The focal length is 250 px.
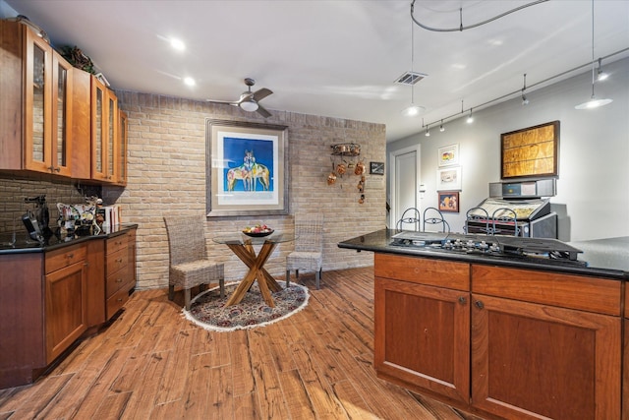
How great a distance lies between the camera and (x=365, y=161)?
15.0 ft

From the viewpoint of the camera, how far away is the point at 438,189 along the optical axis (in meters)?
5.00

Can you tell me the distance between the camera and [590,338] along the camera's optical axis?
108cm

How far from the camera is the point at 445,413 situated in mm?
1432

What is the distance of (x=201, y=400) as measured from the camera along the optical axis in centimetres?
152

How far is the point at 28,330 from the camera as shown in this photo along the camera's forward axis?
1627mm

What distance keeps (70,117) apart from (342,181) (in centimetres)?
346

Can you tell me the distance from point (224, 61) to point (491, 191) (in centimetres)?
417

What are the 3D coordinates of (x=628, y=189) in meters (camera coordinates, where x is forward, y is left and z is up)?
(2.59, -3.27, 0.21)

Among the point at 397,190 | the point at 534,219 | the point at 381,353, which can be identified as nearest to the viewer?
the point at 381,353

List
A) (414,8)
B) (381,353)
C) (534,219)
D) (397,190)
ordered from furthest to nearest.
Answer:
(397,190), (534,219), (414,8), (381,353)

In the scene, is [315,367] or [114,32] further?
[114,32]

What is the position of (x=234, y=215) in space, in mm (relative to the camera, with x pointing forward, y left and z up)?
(3723, 1199, -88)

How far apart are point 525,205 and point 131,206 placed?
17.1 ft

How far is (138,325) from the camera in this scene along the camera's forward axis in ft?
8.02

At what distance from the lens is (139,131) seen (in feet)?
10.8

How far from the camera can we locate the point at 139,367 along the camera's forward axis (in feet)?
6.00

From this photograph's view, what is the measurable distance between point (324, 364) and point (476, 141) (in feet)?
14.0

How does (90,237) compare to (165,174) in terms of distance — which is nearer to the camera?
(90,237)

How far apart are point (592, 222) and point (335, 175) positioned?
3260 mm

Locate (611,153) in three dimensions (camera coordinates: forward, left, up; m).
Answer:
(2.72, -3.25, 0.61)

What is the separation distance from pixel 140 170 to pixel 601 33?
5.15m
